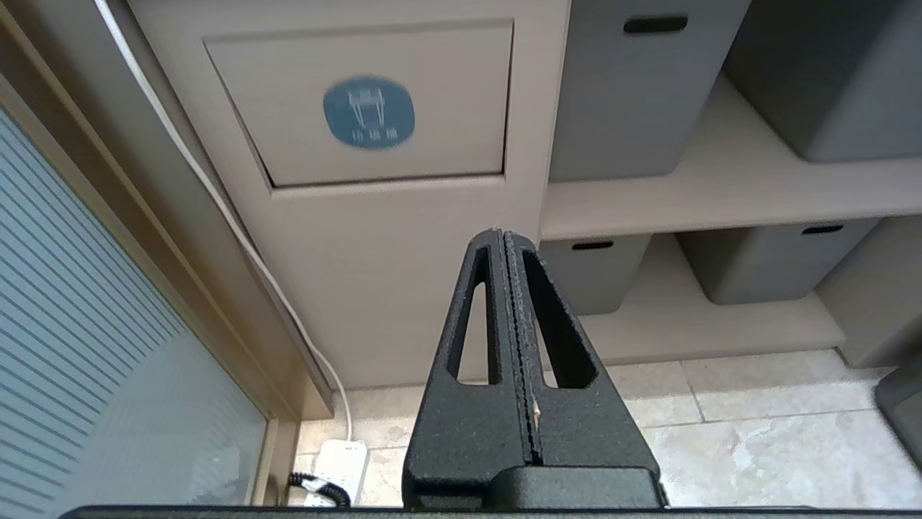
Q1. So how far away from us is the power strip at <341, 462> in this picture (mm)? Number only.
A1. 893

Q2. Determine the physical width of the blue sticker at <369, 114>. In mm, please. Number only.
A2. 98

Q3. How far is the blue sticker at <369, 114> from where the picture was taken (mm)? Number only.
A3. 523

